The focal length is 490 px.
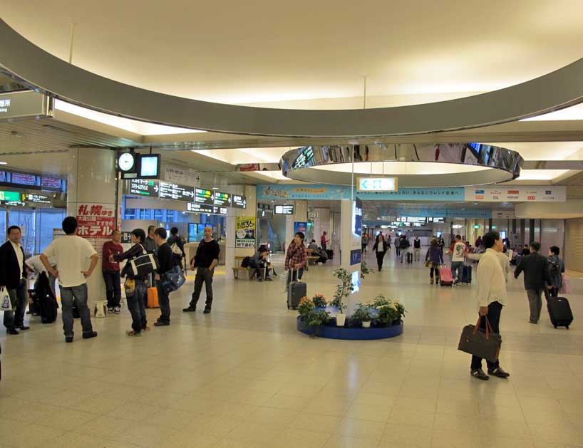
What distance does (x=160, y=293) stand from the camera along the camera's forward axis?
8195mm

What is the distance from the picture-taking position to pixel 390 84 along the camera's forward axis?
7734 millimetres

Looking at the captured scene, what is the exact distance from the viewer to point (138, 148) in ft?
33.7

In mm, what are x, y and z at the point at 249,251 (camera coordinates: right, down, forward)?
(-1583, 1038, 18328)

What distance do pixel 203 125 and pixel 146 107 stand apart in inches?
35.3

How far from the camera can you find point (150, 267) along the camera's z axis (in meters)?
7.29

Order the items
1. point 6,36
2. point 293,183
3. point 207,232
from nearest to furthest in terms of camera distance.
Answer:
1. point 6,36
2. point 207,232
3. point 293,183

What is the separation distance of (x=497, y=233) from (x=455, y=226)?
46452 mm

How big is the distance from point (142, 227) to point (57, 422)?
17362mm

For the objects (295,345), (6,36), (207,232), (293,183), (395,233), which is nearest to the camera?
(6,36)

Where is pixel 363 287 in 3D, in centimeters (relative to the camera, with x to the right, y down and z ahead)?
(215, 188, 1459)

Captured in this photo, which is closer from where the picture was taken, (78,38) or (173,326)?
(78,38)

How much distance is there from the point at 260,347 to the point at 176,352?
1133mm

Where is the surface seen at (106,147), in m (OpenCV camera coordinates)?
(-3.84, -1.58, 10.18)

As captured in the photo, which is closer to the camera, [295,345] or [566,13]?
[566,13]

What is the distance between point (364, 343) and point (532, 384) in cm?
234

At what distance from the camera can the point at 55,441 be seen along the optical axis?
11.9 feet

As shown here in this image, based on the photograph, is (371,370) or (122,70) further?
(122,70)

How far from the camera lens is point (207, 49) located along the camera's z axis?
20.8 feet

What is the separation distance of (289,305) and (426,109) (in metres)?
4.88

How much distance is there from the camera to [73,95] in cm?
576

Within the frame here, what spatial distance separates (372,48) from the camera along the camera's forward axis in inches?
241

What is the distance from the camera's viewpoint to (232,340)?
712 centimetres
